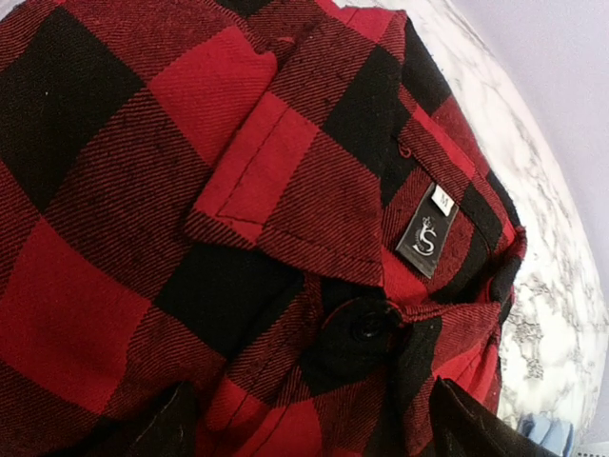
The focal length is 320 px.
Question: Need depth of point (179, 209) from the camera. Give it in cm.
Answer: Looks like 7.3 cm.

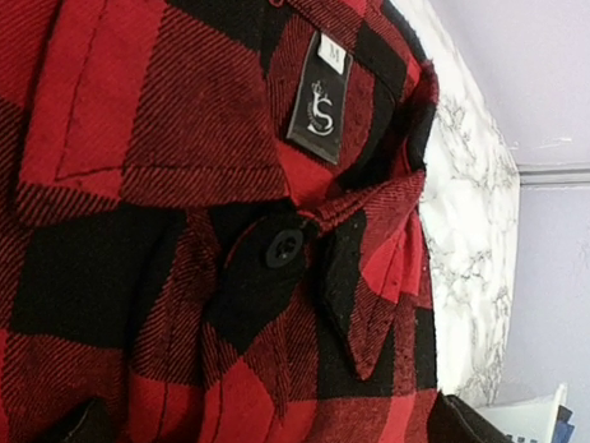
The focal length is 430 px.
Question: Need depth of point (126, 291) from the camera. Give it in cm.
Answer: Looks like 8.4 cm.

